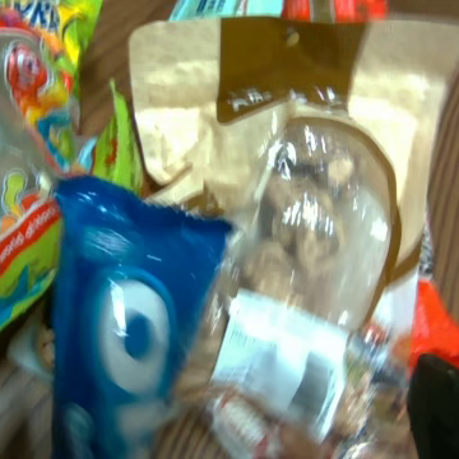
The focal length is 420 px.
**For the shortest reach from an image edge to the packet seen at [140, 254], should the arm enter from the left or right edge?**
left

**After spinning the image a full circle, would the packet seen at [140, 254] lie right or left of centre?**
left

